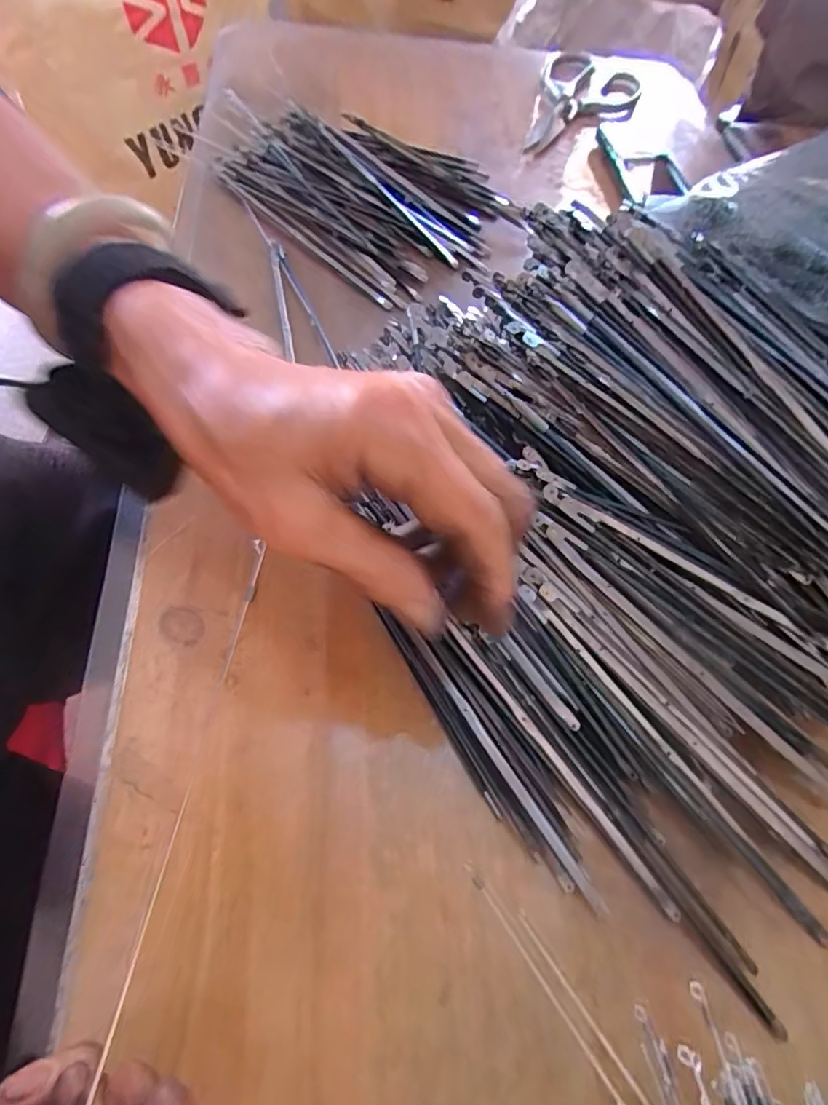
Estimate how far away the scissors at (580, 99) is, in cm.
51.6
